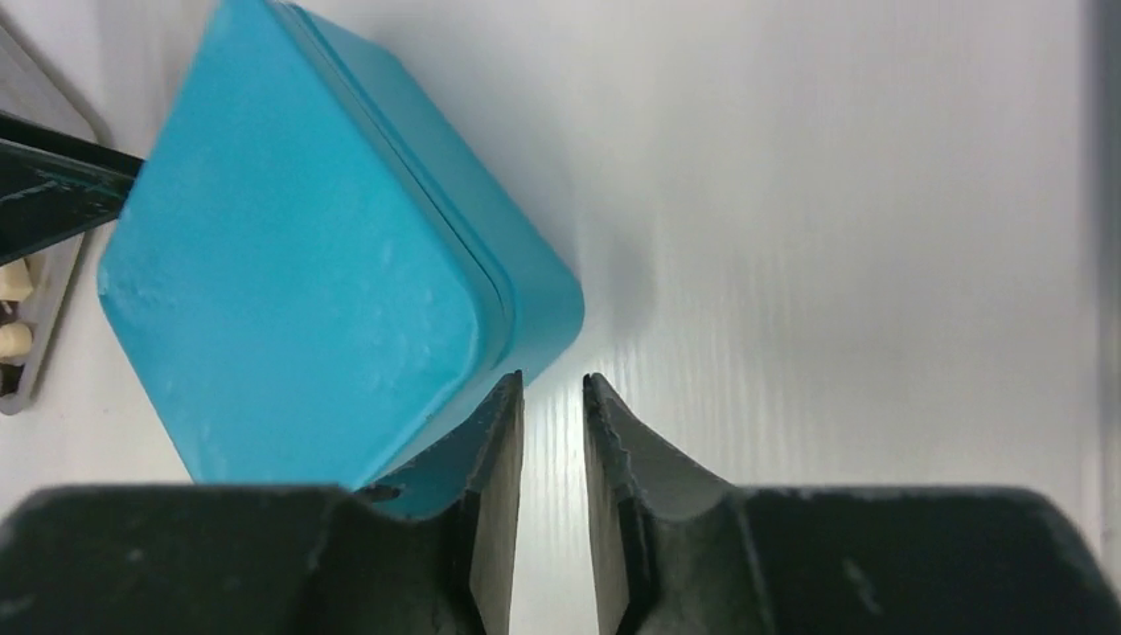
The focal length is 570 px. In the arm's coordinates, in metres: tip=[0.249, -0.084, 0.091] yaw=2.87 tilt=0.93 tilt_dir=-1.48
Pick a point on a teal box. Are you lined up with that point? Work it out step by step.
Teal box: pixel (336, 283)
Going straight down, the gripper lands at: (646, 355)
Gap right in the image ≈ -0.094 m
Gap up in the image ≈ 0.028 m
Image right, in the arm's axes = (cos(yaw), sin(yaw)) = (cos(2.87), sin(2.87)) = (-0.963, 0.268)
Image up, in the arm's axes = (-sin(yaw), cos(yaw)) = (-0.268, -0.963)
Move = gap right × image right + gap up × image up = -0.094 × (-0.963, 0.268) + 0.028 × (-0.268, -0.963) = (0.083, -0.052) m
Goal = tip + move = (0.249, -0.084) + (0.083, -0.052) = (0.332, -0.136) m
Distance to move = √(0.083² + (-0.052)²) = 0.098 m
Lined up (within 0.02 m)? 0.098 ≥ 0.02, so no
